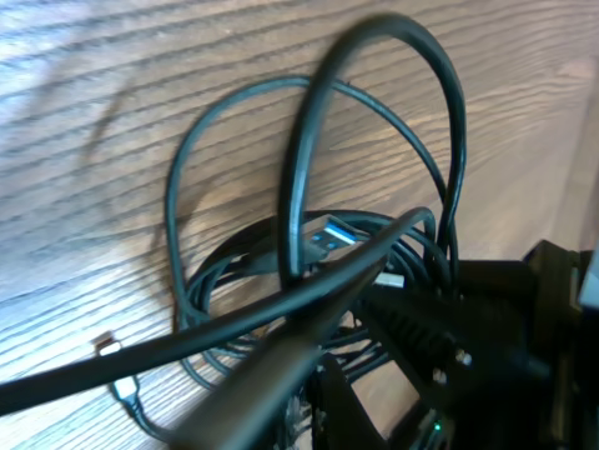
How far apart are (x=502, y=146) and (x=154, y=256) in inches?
16.18

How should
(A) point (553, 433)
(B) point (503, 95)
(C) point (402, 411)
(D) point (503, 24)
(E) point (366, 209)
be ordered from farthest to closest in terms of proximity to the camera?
(C) point (402, 411) > (B) point (503, 95) > (D) point (503, 24) > (E) point (366, 209) > (A) point (553, 433)

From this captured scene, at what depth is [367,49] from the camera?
0.231 meters

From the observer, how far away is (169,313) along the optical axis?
0.618 feet

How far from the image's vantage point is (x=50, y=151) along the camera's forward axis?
13.4cm

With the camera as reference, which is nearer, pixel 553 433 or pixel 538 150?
pixel 553 433

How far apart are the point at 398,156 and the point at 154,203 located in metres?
0.186

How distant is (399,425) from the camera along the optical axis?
47.3 cm

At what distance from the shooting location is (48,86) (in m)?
0.128

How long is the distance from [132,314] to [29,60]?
10.2 centimetres

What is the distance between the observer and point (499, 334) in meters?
0.149

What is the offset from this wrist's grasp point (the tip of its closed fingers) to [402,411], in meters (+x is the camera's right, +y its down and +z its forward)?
(0.120, 0.187, 0.379)

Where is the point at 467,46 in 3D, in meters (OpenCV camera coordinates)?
(0.133, -0.141, 0.316)

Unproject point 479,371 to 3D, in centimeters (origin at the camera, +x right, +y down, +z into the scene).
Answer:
(7.1, 5.8, 15.6)

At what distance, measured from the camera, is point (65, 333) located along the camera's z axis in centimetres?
15.6

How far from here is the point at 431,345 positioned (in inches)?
6.91

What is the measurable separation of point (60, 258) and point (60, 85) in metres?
0.059

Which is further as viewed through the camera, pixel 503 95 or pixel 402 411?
pixel 402 411

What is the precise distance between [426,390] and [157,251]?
13.2cm

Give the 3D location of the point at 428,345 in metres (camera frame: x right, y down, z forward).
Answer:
(0.057, 0.053, 0.176)

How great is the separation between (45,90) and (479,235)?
46.8cm

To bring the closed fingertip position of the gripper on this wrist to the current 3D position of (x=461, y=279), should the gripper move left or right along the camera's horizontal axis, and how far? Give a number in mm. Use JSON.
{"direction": "right", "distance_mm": 68}

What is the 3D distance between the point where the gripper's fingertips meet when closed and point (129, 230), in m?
0.101

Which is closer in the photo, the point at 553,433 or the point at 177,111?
the point at 553,433

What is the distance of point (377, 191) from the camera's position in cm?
28.7

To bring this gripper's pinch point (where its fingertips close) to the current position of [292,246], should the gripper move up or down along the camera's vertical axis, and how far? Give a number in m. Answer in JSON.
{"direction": "up", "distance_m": 0.029}

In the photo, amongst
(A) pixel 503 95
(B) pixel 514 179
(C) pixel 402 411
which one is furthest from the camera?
(B) pixel 514 179
